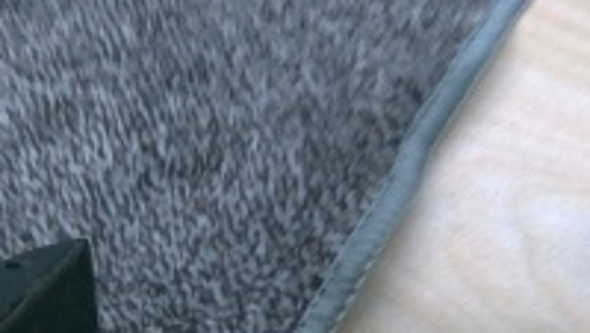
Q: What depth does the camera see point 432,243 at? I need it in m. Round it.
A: I'd say 0.12 metres.
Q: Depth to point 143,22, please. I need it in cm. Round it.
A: Somewhere near 15 centimetres.
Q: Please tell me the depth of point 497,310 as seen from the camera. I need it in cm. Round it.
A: It's about 11 centimetres away.
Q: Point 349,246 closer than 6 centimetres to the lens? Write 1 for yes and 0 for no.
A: 0
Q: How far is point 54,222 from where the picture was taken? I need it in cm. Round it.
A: The camera is 12 centimetres from point 54,222.
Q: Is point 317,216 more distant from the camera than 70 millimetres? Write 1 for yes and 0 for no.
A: 1
